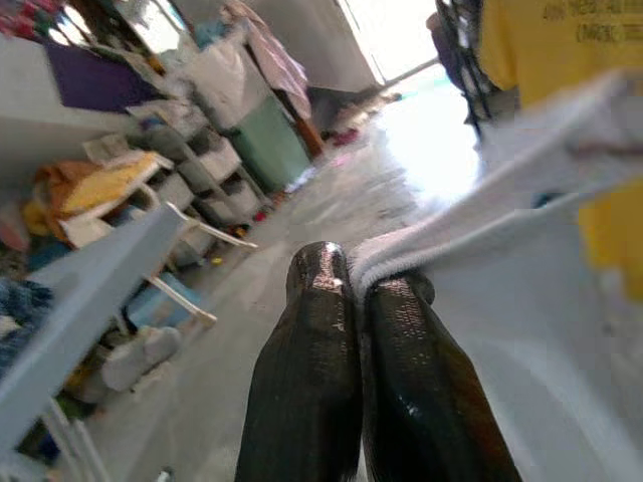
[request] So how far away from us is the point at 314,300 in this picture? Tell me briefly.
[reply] Depth: 2.8 inches.
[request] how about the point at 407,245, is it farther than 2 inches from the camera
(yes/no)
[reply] yes
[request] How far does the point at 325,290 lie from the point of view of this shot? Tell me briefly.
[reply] 2.9 inches from the camera.
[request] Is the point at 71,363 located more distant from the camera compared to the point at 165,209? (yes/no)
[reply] no
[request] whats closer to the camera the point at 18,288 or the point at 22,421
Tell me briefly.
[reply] The point at 22,421, it seems.
